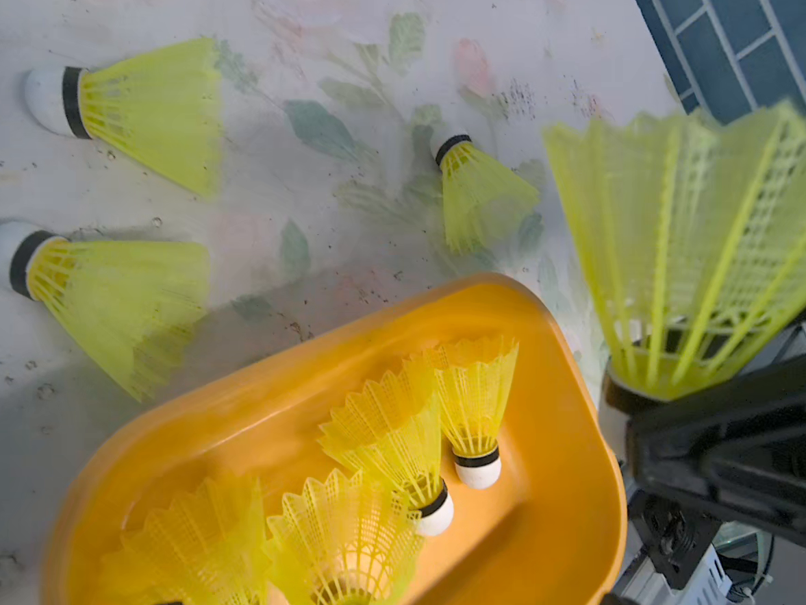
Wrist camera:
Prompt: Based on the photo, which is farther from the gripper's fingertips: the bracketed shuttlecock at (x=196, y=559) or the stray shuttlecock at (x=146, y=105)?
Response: the stray shuttlecock

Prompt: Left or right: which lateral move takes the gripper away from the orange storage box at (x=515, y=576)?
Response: left

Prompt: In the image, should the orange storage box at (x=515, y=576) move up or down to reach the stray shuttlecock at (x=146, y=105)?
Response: up

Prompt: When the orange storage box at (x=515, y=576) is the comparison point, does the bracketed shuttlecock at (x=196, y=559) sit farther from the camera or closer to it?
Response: closer

